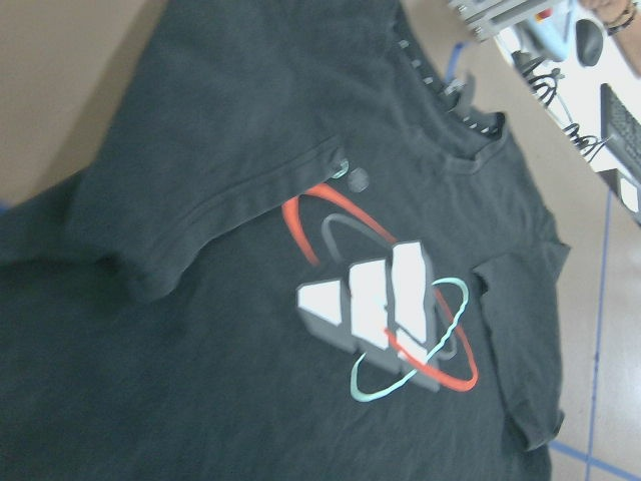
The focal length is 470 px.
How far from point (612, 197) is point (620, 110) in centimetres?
48.5

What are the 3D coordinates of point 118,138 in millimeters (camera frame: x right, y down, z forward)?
(-101, -52, 233)

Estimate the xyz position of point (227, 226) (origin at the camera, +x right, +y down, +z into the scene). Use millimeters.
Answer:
(-56, -10, 282)

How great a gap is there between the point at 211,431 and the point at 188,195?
0.444 ft

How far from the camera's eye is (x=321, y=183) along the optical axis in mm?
338

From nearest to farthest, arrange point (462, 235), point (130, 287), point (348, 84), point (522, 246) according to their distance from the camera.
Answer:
point (130, 287)
point (348, 84)
point (462, 235)
point (522, 246)

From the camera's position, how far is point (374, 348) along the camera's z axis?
1.175 feet

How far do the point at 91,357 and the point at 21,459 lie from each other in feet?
0.168

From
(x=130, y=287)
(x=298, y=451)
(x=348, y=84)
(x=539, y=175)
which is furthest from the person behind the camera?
(x=539, y=175)

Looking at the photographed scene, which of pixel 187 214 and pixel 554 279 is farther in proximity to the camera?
pixel 554 279

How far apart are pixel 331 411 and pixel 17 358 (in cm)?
19.4

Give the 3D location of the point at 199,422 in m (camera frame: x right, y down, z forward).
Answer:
(-0.068, 0.101, 0.262)

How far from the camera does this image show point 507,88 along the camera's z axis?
0.536 m

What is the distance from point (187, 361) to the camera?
0.262 m

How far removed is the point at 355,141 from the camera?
36.4cm

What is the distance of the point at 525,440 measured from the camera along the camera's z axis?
0.476 m

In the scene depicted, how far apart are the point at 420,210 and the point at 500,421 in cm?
22.7

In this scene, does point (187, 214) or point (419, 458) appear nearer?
point (187, 214)

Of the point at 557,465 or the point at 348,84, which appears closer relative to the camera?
the point at 348,84

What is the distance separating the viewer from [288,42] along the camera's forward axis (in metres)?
0.331

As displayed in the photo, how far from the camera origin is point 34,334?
21.6 centimetres

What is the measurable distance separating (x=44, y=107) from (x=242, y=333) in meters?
0.161

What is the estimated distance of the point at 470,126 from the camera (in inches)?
18.51
